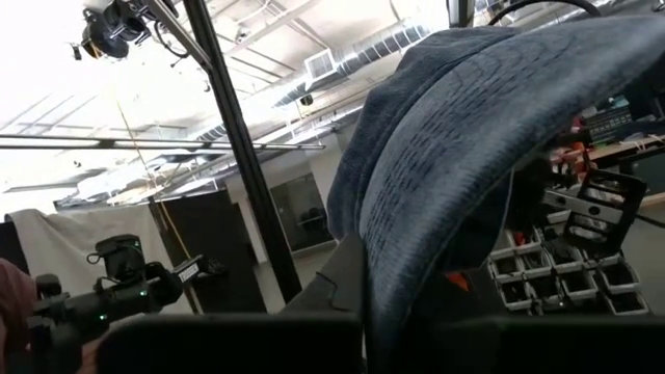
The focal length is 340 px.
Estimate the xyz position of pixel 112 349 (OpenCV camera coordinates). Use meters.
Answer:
(-0.023, 0.017, 0.035)

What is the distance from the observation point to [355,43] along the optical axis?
159.68 inches

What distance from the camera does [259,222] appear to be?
69.4cm

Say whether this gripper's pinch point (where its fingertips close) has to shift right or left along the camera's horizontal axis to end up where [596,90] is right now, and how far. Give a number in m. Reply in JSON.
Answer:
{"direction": "right", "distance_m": 0.043}

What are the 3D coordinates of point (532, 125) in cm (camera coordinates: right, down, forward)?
(4.1, -1.3, 6.9)

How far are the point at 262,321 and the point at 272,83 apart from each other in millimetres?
4676

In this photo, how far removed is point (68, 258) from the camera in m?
1.925

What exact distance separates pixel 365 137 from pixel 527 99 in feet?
0.167

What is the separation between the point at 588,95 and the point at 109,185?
530.3 cm

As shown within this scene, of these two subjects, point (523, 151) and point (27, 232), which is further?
point (27, 232)

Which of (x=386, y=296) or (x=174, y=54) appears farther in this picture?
(x=174, y=54)

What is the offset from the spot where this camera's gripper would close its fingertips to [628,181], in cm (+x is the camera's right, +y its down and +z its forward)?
(19.8, -2.5, 12.6)

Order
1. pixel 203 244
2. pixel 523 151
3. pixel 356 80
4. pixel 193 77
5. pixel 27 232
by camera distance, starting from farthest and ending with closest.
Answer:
pixel 356 80 → pixel 193 77 → pixel 203 244 → pixel 27 232 → pixel 523 151

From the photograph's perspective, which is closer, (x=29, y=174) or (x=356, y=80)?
(x=29, y=174)

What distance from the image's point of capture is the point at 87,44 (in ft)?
8.353

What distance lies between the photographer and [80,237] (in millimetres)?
2034

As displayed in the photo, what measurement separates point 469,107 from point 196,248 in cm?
304.7

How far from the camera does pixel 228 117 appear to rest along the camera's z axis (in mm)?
695

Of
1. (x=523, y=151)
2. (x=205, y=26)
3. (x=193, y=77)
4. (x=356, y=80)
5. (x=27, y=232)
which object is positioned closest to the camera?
(x=523, y=151)

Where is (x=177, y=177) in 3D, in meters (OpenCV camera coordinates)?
(-2.299, -0.187, 4.898)

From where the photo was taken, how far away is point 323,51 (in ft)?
13.427

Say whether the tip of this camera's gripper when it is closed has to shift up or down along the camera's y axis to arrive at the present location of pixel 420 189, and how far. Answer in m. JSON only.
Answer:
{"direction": "up", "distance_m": 0.019}

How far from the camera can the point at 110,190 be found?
4.413 m

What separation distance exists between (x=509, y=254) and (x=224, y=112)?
6.665 ft

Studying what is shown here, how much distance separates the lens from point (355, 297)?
0.064 meters

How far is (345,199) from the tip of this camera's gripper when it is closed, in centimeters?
1.9

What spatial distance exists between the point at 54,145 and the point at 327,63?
3.065 m
